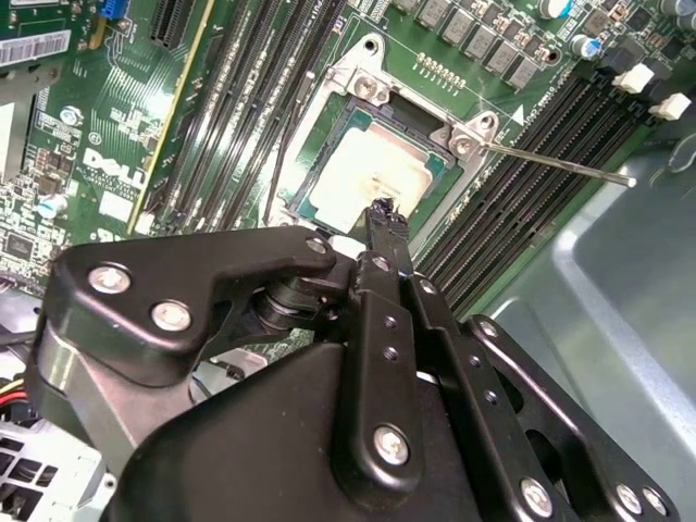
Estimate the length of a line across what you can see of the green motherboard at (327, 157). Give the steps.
Real span ≈ 26.0 cm
Opposite edges: (22, 157), (625, 157)
Span in pixels = 625 - 22 = 603 px
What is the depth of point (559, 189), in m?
0.192
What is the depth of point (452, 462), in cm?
7.5
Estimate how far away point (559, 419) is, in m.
0.098
